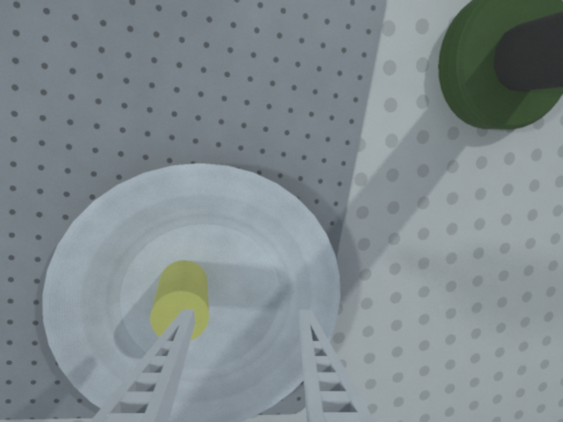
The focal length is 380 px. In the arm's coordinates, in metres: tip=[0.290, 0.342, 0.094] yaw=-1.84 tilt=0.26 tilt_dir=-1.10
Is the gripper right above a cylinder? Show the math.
Cylinder: at (180, 294)
Spot straight below the gripper: (227, 236)
Error right in the picture ≈ -0.028 m
Error up in the picture ≈ -0.016 m
Picture right, in the arm's axes = (cos(yaw), sin(yaw)) = (cos(-1.84), sin(-1.84)) = (-0.266, -0.964)
Picture up, in the arm's axes = (-sin(yaw), cos(yaw)) = (0.964, -0.266)
Move = error right × picture right + error up × picture up = -0.028 × (-0.266, -0.964) + (-0.016) × (0.964, -0.266) = (-0.008, 0.031) m
New position = tip + move = (0.290, 0.342) + (-0.008, 0.031) = (0.282, 0.373) m
Distance to move = √((-0.008)² + 0.031²) = 0.032 m
Lined up (within 0.02 m)? 0.032 ≥ 0.02, so no
